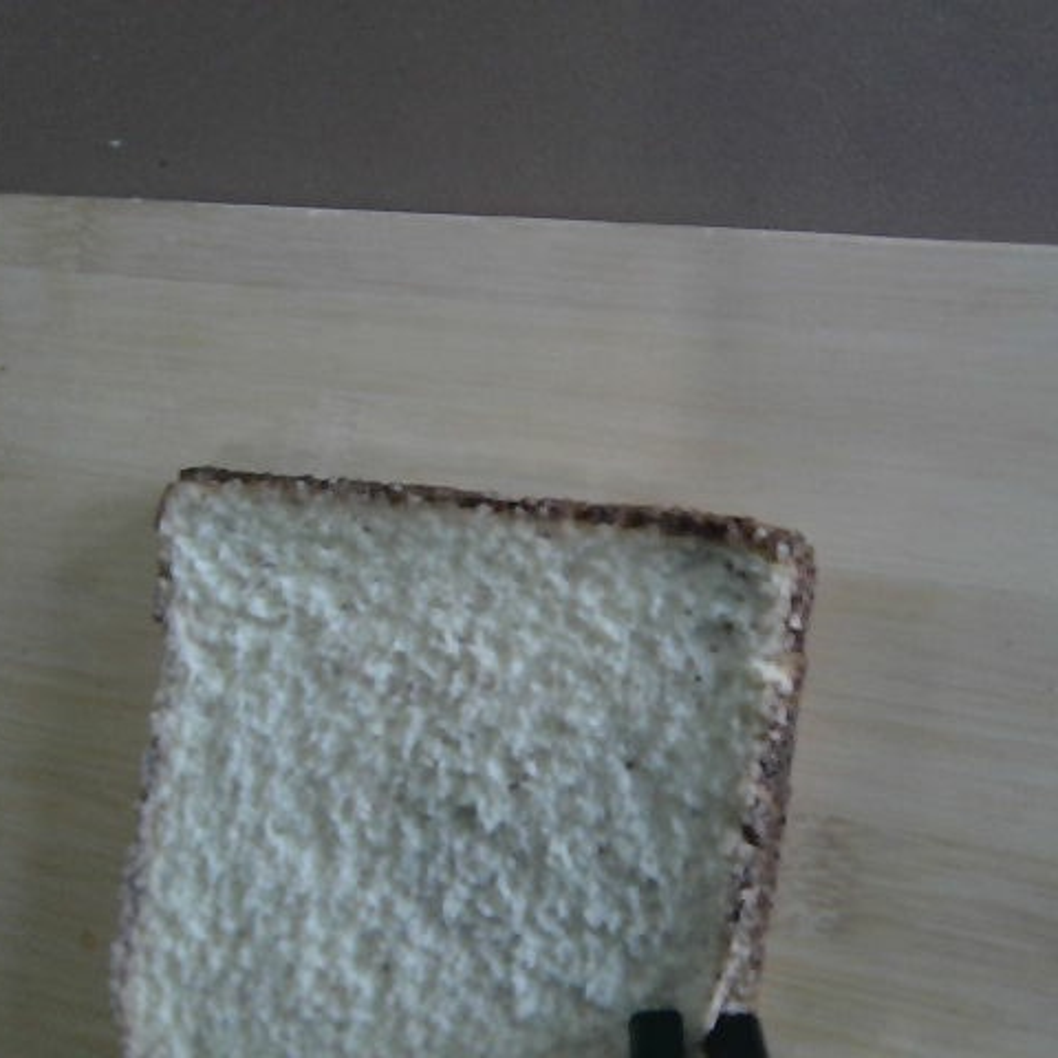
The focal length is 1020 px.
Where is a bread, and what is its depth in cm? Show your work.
Location: (468, 761)
Endpoints: (145, 759), (784, 818)
Size in pixels = sqrt((784 - 145)^2 + (818 - 759)^2) = 642 px
Physical size ≈ 9.4 cm
Distance from the camera = focal length * physical size / size in pixels = 1020 * 9.4 / 642 = 14.9 cm
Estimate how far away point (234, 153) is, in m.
0.210
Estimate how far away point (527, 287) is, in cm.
18.2
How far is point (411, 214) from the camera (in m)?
0.190
